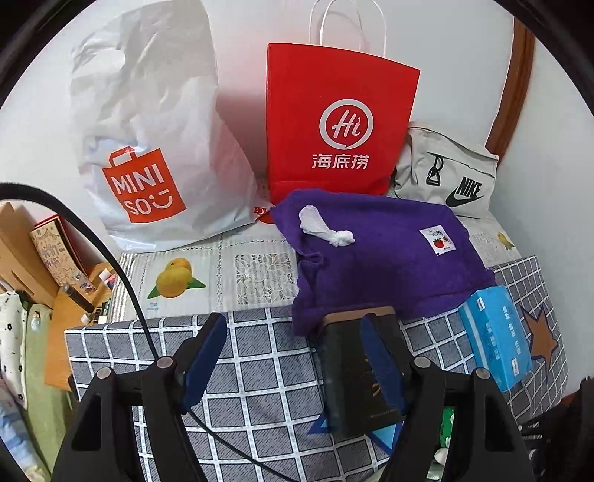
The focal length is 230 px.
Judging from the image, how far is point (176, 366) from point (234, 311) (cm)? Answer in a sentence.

Measured in 3D, the distance from point (176, 366) to point (234, 311) is 18.7 centimetres.

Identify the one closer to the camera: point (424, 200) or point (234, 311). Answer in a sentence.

In the depth comparison of point (424, 200) and point (234, 311), the closer one is point (234, 311).

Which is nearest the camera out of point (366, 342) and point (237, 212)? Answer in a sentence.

Between point (366, 342) and point (237, 212), the one that comes first in depth is point (366, 342).

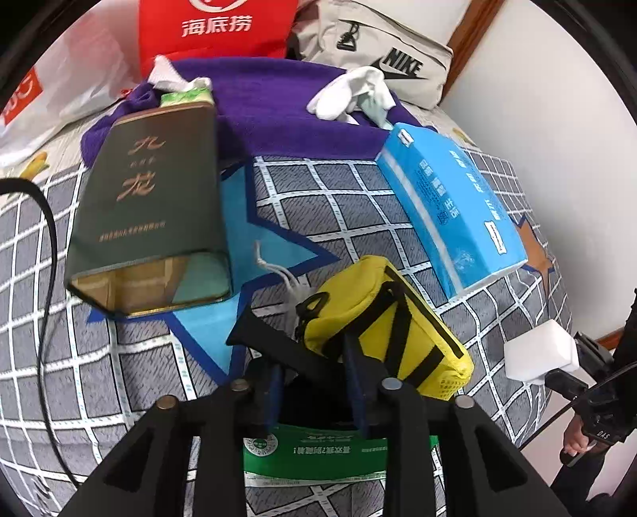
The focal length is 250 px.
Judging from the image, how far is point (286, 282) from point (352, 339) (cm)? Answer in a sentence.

Measured in 3D, the distance from point (286, 282) to point (352, 339) is 5.7 centimetres.

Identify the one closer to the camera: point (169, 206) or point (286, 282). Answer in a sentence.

In the depth comparison of point (169, 206) and point (286, 282), the closer one is point (169, 206).

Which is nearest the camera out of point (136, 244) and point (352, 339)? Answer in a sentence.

Between point (136, 244) and point (352, 339), the one that comes first in depth is point (136, 244).

